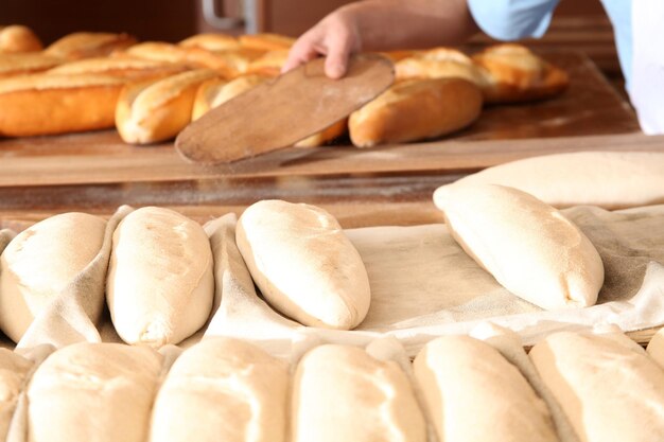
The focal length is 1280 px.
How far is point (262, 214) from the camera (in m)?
1.510
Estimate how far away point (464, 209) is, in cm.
153.6
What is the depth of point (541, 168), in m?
1.681
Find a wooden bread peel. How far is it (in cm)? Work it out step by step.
Location: (283, 111)
Edges: (179, 152), (391, 67)
Size in pixels = √((391 − 179)² + (152 − 67)²) = 228 px
Actual size ≈ 33.0 cm
Depth = focal length × actual size / size in pixels = 1280 × 33.0 / 228 = 185.3 cm
